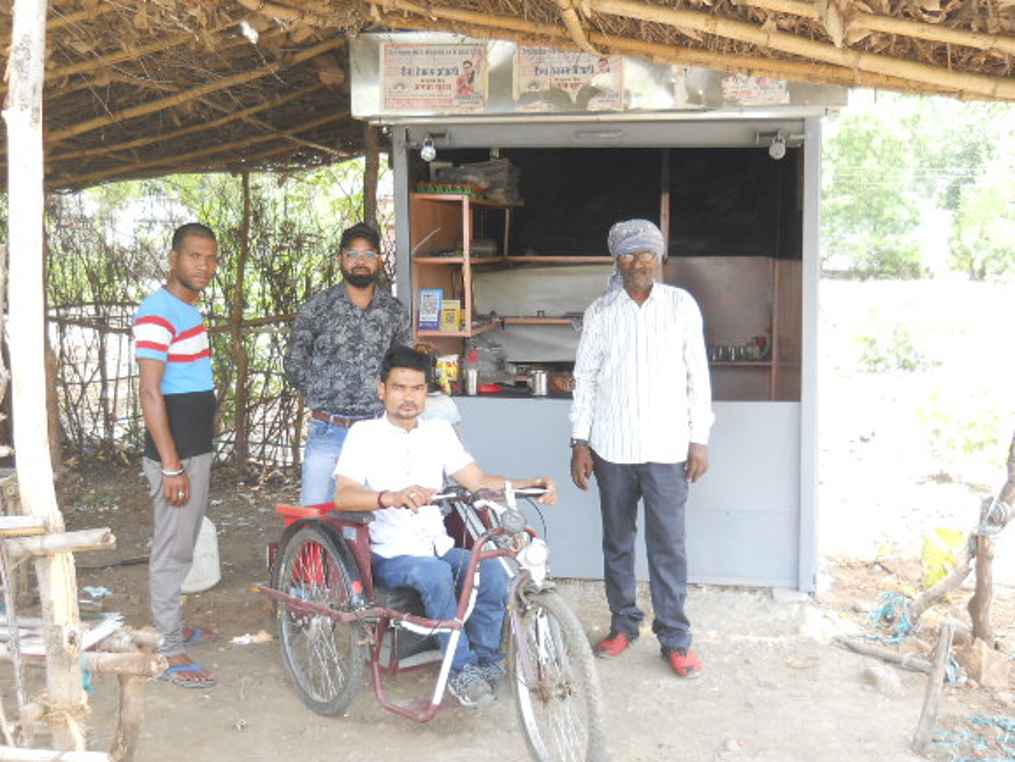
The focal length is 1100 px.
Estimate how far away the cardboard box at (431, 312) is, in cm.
548.0
